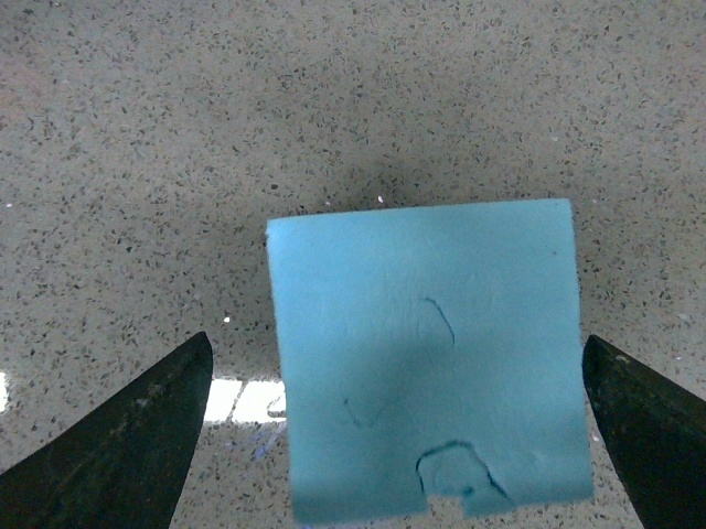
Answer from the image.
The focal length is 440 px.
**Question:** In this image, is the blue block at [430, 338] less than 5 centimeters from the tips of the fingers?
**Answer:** yes

